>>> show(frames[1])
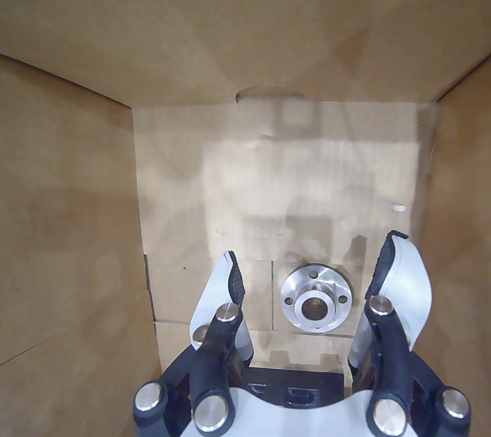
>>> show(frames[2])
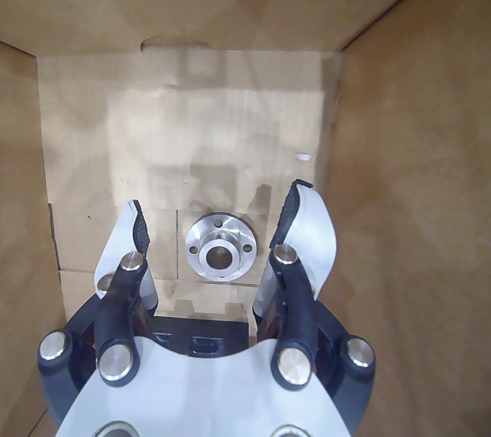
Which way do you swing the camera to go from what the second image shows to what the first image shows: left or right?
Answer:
left
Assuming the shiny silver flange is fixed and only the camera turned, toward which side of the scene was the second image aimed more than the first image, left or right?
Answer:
right
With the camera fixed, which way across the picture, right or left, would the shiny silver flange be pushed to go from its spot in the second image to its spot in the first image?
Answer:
right
